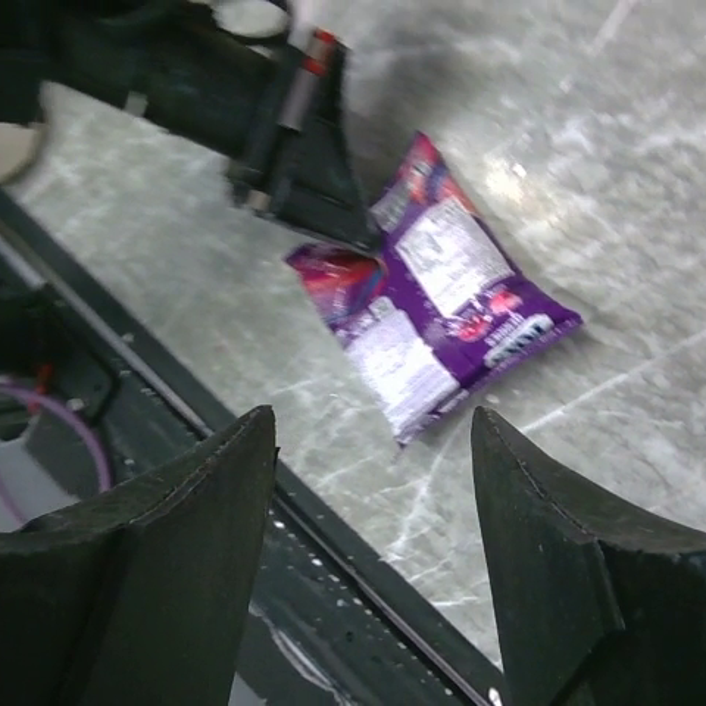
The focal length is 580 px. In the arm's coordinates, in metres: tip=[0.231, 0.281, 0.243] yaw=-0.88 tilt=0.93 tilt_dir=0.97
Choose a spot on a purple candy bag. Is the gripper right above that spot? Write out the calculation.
Purple candy bag: pixel (434, 316)
Going straight down, the gripper lands at: (513, 382)
Error right in the image ~ -0.040 m
Error up in the image ~ 0.040 m
Image right, in the arm's axes = (cos(yaw), sin(yaw)) = (cos(-0.88), sin(-0.88)) = (0.637, -0.771)
Image up, in the arm's axes = (-sin(yaw), cos(yaw)) = (0.771, 0.637)
Move = error right * image right + error up * image up = -0.040 * (0.637, -0.771) + 0.040 * (0.771, 0.637) = (0.005, 0.056) m
Target = tip + move = (0.231, 0.281) + (0.005, 0.056) = (0.236, 0.337) m
Length of the move = sqrt(0.005**2 + 0.056**2) = 0.056 m
Lined up (within 0.02 m)? 0.056 >= 0.02, so no
